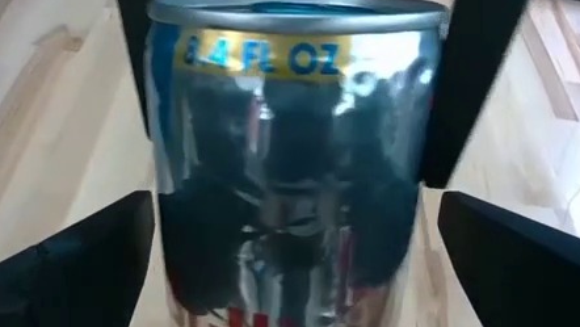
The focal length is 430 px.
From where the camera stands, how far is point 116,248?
0.268 ft

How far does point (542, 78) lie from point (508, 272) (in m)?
0.403

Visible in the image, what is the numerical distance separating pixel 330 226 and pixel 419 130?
0.77 inches

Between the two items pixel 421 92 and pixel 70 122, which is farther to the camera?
pixel 70 122

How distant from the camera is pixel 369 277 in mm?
70

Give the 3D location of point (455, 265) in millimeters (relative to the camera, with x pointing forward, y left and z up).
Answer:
(103, -39, -24)

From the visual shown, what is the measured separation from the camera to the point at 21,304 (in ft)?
0.184

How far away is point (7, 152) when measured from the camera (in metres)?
0.275

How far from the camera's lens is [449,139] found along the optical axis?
0.224 ft

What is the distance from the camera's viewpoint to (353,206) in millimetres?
63

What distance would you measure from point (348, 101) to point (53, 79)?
1.075 feet

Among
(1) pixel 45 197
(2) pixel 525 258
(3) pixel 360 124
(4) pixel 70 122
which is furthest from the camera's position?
(4) pixel 70 122

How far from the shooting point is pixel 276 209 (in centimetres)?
6.2

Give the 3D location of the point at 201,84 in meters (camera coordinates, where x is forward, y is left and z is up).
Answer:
(0.057, 0.012, 0.011)

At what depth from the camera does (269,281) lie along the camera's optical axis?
0.067 metres

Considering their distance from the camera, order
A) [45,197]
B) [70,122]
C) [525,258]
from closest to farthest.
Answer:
[525,258] < [45,197] < [70,122]

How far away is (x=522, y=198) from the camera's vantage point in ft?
1.086

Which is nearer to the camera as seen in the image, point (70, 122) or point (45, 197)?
point (45, 197)

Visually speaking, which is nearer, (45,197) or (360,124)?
(360,124)

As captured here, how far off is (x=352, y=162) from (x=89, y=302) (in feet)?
0.169

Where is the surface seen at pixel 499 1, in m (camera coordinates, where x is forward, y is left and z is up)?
(0.062, -0.030, 0.024)

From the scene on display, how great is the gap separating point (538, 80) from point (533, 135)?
7.7 centimetres

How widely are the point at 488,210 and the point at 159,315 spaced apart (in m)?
0.200
